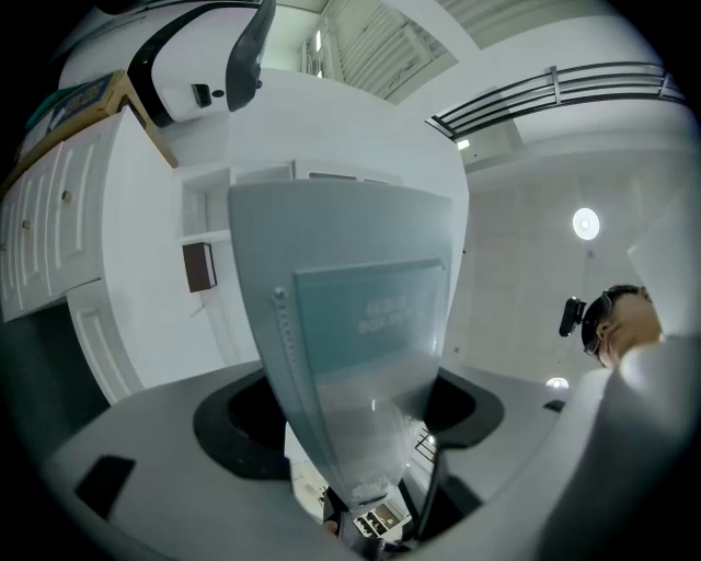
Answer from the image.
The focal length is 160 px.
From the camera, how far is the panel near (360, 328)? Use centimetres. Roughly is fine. Looking through the camera, the panel near (360, 328) is about 6 centimetres away.
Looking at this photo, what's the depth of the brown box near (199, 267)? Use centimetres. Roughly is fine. From where the picture was taken, the brown box near (199, 267) is about 53 centimetres away.
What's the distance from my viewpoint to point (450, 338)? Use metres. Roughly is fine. Seen from the camera, point (450, 338) lies at a depth of 4.08 metres.
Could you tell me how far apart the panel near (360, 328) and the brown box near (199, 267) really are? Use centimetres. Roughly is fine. A string stretched from the panel near (360, 328) to the brown box near (199, 267) would measure 78 centimetres.
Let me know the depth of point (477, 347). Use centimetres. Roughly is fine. The distance between the lens and point (477, 347) is 345 centimetres.
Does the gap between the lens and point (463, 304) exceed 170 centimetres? yep
